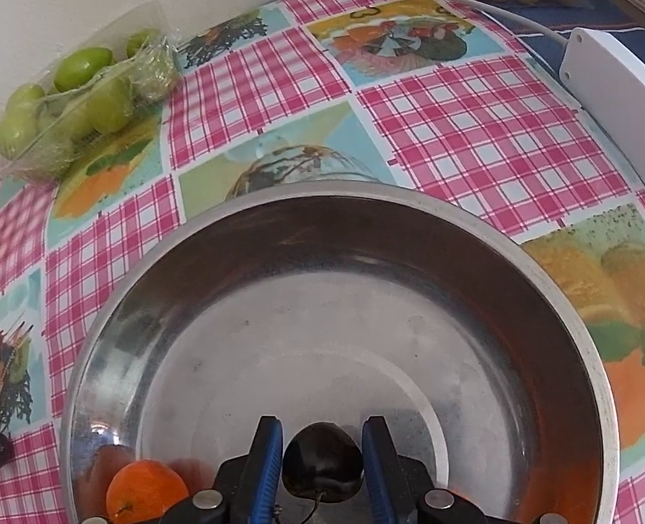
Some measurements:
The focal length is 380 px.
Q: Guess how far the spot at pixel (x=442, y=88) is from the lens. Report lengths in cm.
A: 21.4 cm.
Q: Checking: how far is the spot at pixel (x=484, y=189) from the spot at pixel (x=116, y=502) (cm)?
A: 22.6 cm.
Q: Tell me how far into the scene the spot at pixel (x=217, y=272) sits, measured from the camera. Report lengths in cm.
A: 17.7 cm.
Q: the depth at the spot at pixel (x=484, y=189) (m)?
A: 0.180 m.
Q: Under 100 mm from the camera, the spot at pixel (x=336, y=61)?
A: No.
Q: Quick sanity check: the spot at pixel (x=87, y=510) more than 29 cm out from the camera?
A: No.
